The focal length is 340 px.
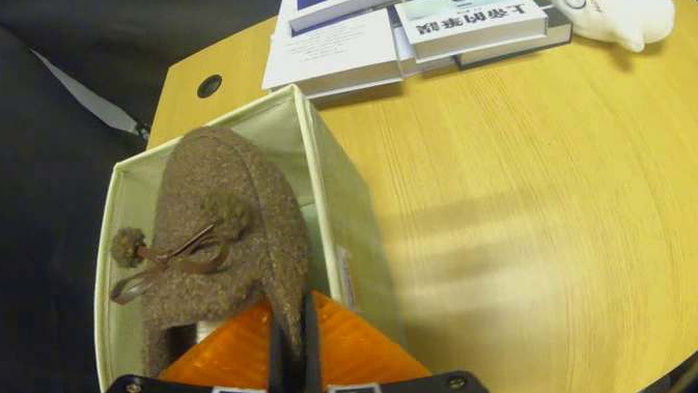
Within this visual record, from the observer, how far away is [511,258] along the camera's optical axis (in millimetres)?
277

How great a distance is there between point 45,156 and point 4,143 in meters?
0.111

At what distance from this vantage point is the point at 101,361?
16.7cm

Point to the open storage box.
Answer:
(345, 195)

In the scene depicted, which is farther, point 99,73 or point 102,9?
point 99,73

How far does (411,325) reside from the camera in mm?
285

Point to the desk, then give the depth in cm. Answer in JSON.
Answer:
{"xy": [553, 195], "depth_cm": 28.1}

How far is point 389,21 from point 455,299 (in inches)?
13.54

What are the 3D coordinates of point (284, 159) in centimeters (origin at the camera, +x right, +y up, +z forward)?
(-5.2, 3.4, 27.0)

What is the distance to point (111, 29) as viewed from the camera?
0.526m

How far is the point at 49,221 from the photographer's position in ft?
1.728

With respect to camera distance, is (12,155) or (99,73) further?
(99,73)

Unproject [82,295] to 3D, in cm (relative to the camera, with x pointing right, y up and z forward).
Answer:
(-59.3, -28.4, 57.7)

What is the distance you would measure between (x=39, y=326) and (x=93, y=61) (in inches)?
28.88

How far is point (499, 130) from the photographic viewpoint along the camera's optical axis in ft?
1.060

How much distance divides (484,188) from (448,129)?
0.084 metres

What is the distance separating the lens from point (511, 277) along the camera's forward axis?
0.886ft

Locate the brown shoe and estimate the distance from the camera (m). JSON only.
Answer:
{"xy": [221, 236], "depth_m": 0.136}

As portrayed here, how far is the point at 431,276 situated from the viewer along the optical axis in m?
0.297

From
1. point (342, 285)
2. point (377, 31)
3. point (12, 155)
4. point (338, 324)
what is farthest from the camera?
point (12, 155)
